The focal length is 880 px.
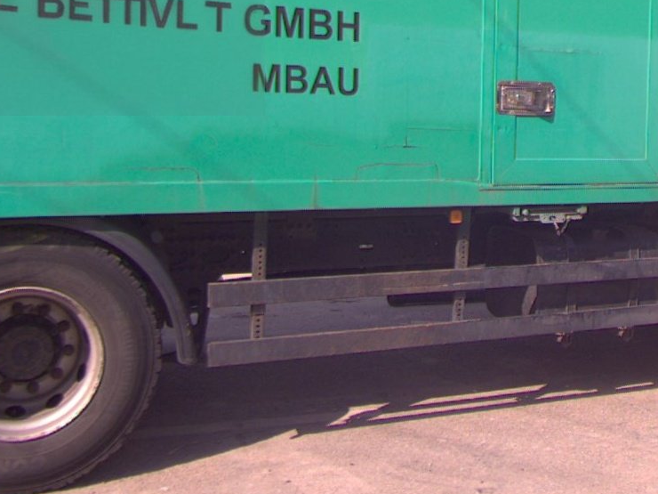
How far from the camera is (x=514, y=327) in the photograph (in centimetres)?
441

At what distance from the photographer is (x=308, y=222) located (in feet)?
12.9

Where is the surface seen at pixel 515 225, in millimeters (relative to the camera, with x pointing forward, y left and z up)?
(4226, -912, 97)

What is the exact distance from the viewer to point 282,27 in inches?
149

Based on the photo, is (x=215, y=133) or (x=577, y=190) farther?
(x=577, y=190)

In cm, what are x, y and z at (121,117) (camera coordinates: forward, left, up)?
(366, 81, 50)

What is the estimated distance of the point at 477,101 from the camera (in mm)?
4057

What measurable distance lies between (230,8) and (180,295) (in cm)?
146

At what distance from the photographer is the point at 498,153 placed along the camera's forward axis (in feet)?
13.5

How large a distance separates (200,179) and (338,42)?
818mm

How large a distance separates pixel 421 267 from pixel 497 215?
457 millimetres

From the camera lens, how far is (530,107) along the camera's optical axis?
4161mm

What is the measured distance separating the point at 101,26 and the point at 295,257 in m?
1.54

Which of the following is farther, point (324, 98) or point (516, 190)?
point (516, 190)

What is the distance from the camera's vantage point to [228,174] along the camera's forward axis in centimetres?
380

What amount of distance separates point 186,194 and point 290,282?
110 cm

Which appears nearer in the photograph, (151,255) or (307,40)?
(307,40)

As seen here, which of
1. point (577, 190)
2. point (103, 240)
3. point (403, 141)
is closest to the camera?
point (103, 240)

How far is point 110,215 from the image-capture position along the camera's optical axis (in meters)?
3.68

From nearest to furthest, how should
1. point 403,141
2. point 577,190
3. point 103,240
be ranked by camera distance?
point 103,240 < point 403,141 < point 577,190

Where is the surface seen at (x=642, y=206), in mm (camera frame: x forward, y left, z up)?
(4394, -1634, 189)

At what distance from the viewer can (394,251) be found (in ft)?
15.9

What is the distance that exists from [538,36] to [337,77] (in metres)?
1.04
